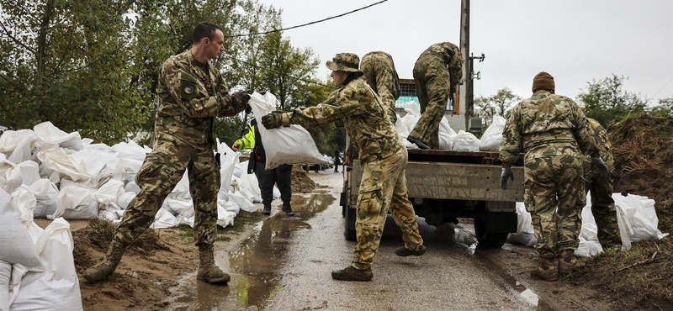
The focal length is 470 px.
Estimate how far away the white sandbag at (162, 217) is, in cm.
582.8
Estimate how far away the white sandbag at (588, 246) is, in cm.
518.4
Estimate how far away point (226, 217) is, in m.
6.37
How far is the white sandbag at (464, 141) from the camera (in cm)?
622.3
